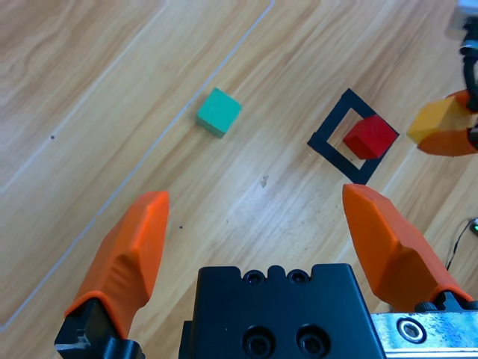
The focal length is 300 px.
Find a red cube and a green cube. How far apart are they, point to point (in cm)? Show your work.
Red cube: at (368, 137), depth ≈ 37.1 cm
Green cube: at (219, 112), depth ≈ 34.0 cm
Difference across the image ≈ 18.9 cm
Depth difference = 37.1 − 34.0 = 3.1 cm
Straight-line distance = √(difference across the image² + depth difference²) = √(18.9² + 3.1²) = 19.2 cm
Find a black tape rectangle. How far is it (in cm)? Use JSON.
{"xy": [326, 129], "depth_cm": 40.6}
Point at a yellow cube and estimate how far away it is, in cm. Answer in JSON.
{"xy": [441, 121], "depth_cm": 29.2}
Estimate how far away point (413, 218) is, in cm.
42.5
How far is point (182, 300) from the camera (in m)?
0.37
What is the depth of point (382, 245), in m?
0.10
